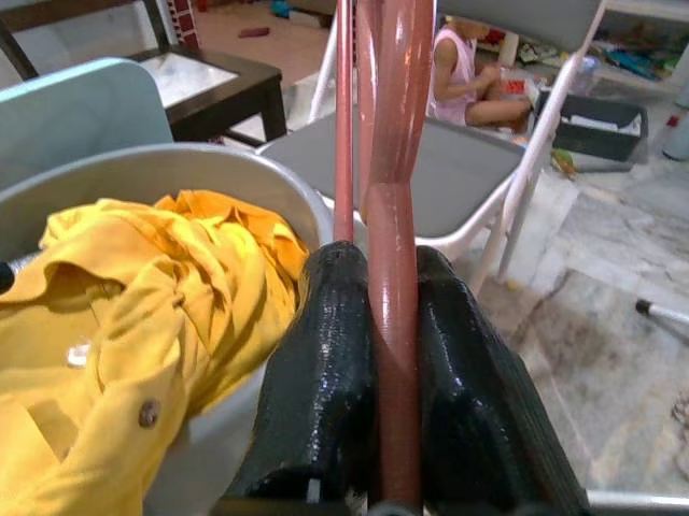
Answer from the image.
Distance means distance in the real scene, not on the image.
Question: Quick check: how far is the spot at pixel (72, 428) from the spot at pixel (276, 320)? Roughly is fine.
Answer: 15 cm

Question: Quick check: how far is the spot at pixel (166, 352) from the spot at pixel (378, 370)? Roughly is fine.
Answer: 20 cm

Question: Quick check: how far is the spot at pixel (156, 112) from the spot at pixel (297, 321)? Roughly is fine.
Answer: 55 cm

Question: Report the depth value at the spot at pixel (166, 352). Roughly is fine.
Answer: 23 cm

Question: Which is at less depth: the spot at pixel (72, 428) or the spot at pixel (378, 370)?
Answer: The spot at pixel (378, 370)

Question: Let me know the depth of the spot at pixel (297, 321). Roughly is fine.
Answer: 7 cm

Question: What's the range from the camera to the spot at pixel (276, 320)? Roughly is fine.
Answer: 34 cm

